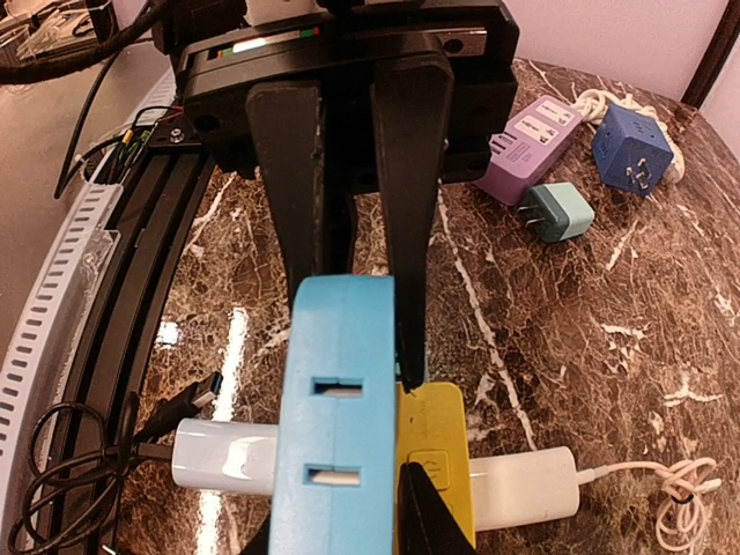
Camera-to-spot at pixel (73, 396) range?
19.9 cm
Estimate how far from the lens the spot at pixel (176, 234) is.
28.2 cm
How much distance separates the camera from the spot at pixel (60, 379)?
20.2 cm
